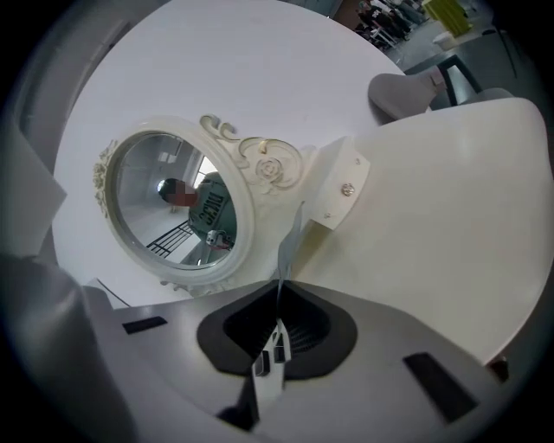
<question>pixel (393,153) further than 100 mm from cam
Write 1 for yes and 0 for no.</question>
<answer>1</answer>
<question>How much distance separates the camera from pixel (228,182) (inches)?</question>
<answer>~12.7 in.</answer>
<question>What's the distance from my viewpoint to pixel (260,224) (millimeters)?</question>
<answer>~375 mm.</answer>
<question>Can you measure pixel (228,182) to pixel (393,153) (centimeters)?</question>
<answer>~38.3 cm.</answer>
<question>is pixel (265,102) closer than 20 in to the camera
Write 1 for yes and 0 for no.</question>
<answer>1</answer>
